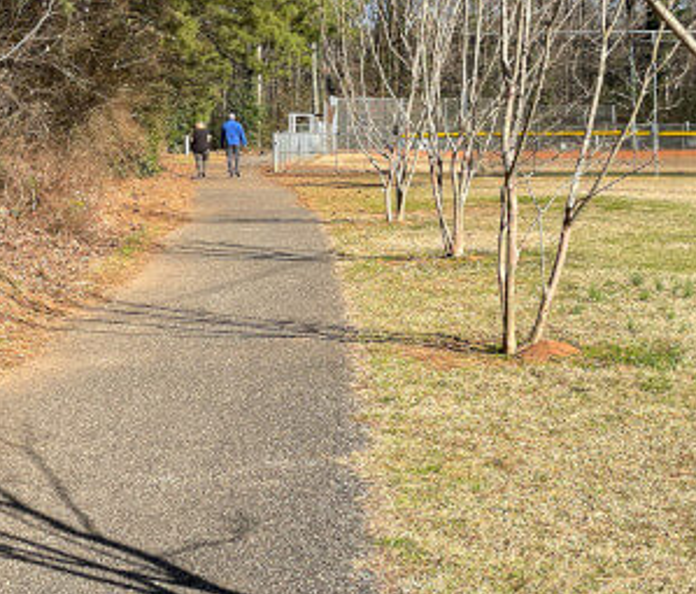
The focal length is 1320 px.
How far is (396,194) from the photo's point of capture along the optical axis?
24525 mm

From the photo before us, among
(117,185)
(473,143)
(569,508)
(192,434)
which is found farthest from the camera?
(117,185)

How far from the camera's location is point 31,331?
36.6 feet

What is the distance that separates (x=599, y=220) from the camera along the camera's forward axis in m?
23.1

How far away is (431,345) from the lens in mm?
10413

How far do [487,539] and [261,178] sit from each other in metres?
32.6

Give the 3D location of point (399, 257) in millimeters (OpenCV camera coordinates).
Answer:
(646, -509, 16876)

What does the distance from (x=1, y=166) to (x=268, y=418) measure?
9366 mm

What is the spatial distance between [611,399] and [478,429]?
123 cm

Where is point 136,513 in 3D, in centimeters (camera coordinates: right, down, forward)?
(-96, 97, 604)

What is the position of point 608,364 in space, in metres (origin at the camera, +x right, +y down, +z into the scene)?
(1.86, 0.47, 9.63)

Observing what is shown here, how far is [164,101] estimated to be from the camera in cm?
2785

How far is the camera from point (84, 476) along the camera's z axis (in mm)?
6678

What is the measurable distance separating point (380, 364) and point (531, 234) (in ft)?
30.2

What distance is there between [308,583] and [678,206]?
22825mm

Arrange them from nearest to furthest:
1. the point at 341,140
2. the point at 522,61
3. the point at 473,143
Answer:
1. the point at 522,61
2. the point at 473,143
3. the point at 341,140

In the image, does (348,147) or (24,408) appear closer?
(24,408)

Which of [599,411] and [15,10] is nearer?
[599,411]

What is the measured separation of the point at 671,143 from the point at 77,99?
29887mm

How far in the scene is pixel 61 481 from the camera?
660cm

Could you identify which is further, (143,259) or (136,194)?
(136,194)

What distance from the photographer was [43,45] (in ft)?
58.7

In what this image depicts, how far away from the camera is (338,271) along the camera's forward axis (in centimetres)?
1549
